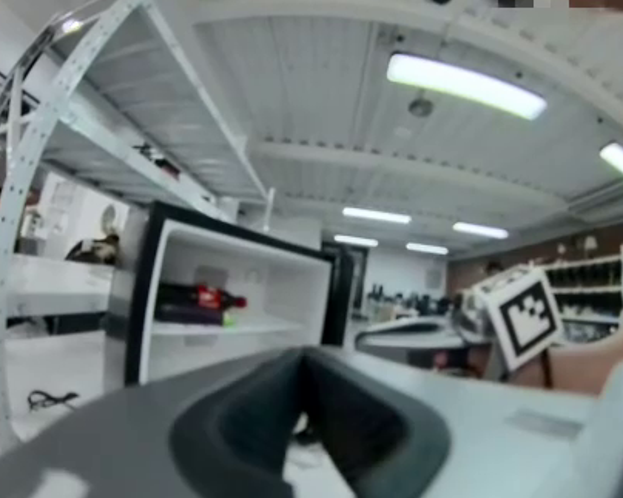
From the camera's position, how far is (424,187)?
11.420 feet

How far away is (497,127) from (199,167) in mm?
2854

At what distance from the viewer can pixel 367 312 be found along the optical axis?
5.356 metres

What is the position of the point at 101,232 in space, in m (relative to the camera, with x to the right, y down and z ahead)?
(-3.838, -0.252, 3.330)

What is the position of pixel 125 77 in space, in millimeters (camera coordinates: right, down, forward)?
(-779, -712, 658)

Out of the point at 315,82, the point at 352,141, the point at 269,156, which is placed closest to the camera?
the point at 315,82

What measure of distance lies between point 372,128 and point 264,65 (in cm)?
132.4

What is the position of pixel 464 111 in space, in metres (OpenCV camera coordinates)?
(1.491, -1.289, 1.796)

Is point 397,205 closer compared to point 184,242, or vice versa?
point 184,242

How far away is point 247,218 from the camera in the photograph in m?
5.445

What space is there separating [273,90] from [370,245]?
4260 millimetres

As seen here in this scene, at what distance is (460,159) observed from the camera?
2.591m

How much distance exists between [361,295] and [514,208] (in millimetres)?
3645

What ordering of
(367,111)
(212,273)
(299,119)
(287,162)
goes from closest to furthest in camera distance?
(212,273) → (367,111) → (299,119) → (287,162)

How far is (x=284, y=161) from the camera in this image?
3.332 m

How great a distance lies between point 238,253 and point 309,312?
8.68 inches

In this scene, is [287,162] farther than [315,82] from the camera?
Yes

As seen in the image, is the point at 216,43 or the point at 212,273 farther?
the point at 216,43

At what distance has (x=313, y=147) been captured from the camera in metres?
2.854

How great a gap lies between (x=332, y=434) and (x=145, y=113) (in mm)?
1425

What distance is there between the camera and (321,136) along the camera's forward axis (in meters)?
2.659

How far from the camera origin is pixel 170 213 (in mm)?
274

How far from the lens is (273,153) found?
9.391ft
